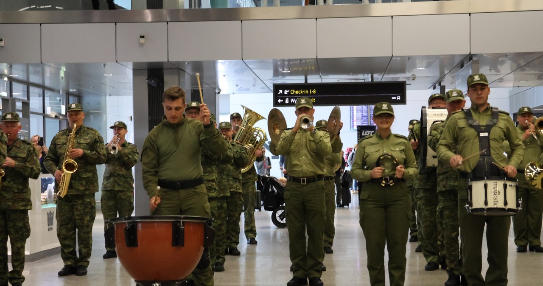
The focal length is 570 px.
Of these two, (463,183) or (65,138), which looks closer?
(463,183)

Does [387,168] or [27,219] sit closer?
[387,168]

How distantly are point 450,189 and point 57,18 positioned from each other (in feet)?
22.1

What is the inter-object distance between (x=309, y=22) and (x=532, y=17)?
341 cm

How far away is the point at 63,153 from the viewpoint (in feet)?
22.9

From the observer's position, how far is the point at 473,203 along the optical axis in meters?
4.68

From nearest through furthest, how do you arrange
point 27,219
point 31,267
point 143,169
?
point 143,169, point 27,219, point 31,267

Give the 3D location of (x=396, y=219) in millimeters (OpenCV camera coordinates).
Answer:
(1113, 676, 5074)

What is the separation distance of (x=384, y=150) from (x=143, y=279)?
2.43m

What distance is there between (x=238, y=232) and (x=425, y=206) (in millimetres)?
2857

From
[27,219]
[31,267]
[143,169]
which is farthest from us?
[31,267]

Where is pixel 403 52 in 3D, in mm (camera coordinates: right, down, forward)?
(2079, -1425, 8992)

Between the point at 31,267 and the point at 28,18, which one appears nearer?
the point at 31,267

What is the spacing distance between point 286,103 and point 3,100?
20.8 ft

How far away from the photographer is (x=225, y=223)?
7.63 metres

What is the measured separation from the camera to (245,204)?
9.70m

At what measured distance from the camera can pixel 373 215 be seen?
5098mm

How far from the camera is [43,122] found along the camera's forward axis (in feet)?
47.9

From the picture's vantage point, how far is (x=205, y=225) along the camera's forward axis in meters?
4.23

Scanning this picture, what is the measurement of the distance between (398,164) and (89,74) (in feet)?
24.1

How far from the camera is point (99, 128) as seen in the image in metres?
17.1

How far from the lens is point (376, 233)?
5109 millimetres

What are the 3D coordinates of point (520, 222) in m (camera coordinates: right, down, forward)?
(3.68, 1.17, 8.44)
